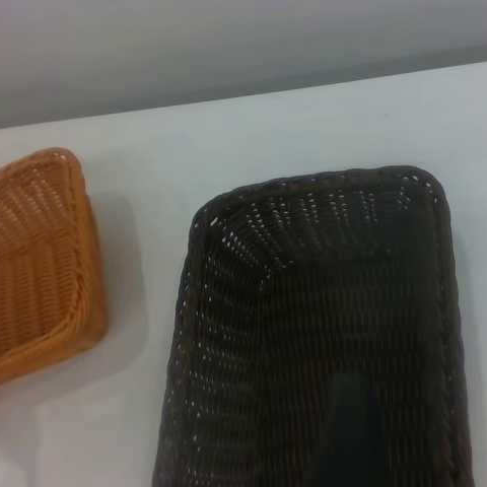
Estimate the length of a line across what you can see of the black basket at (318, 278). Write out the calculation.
True size ≈ 20.1 cm
Edge pixels: (176, 326), (460, 326)
Size in the image = 460 - 176 = 284 px
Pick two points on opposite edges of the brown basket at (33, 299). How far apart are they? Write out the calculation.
True size ≈ 21.5 cm
Edge pixels: (35, 153), (35, 369)
Size in the image = 369 - 153 = 216 px
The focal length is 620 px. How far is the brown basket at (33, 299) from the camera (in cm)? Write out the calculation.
Distance from the camera = focal length × true size / size in the image = 620 × 21.5 / 216 = 61.7 cm
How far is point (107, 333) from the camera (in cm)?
58.5
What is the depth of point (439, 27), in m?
0.650
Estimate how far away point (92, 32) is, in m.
0.702
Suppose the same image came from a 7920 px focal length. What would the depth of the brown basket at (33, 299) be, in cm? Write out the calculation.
Distance from the camera = focal length × true size / size in the image = 7920 × 21.5 / 216 = 788.3 cm
